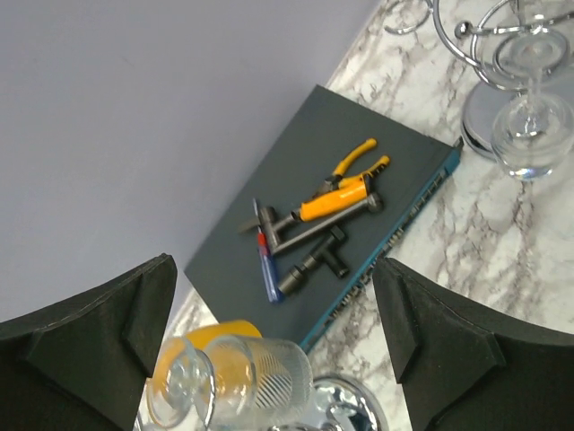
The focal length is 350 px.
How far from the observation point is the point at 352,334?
0.524 meters

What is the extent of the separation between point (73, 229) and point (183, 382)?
0.390 meters

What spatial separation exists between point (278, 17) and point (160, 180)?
0.327 metres

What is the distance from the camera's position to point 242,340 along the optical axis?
0.277 metres

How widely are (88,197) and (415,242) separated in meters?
0.484

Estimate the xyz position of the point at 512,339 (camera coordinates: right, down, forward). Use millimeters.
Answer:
(40, 21, 62)

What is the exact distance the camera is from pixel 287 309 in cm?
54.4

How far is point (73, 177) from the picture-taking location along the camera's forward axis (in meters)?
0.485

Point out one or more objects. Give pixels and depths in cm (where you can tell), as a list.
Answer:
- clear wine glass (534, 135)
- dark slate box (376, 121): 55.2 cm

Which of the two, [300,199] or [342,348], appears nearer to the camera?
[342,348]

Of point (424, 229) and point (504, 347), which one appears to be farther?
point (424, 229)

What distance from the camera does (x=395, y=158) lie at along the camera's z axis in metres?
0.516

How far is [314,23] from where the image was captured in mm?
614

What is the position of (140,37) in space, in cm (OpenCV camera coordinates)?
(-19.5, -23.7, 45.3)

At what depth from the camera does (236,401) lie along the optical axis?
25.4cm

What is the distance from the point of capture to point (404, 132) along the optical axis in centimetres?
52.0

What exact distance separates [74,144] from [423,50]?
564mm

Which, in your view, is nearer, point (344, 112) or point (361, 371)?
point (361, 371)
